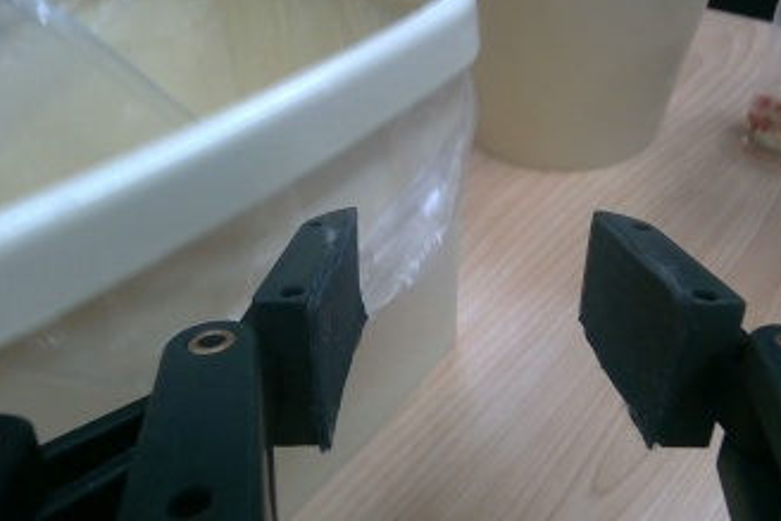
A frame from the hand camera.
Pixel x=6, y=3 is 0.140 meters above the work surface.
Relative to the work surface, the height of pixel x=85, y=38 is 0.121 meters.
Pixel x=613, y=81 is 0.056 meters above the work surface.
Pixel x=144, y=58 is 0.106 meters above the work surface.
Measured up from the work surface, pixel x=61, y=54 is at 0.119 meters.
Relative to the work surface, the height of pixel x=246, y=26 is 0.111 meters.
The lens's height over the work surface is 0.194 meters.
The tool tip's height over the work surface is 0.109 meters.
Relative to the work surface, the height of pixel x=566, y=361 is 0.000 meters.
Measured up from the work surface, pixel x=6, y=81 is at 0.117 meters.
